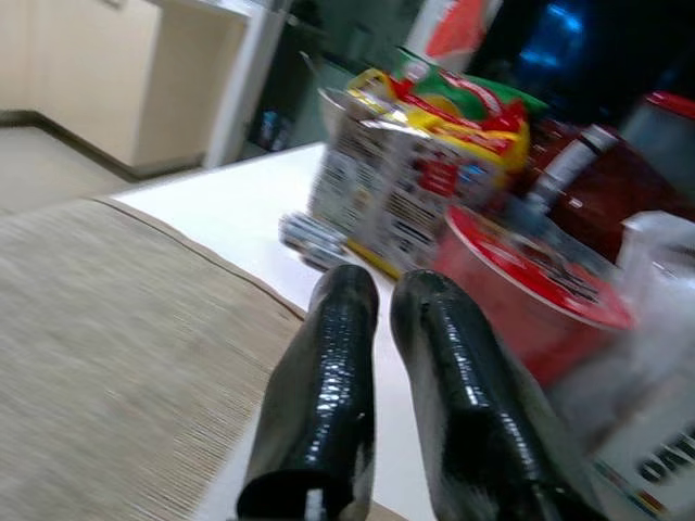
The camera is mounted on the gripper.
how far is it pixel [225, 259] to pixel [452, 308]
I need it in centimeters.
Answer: 24 cm
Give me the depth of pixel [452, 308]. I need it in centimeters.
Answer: 7 cm
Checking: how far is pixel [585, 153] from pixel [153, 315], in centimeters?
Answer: 33 cm
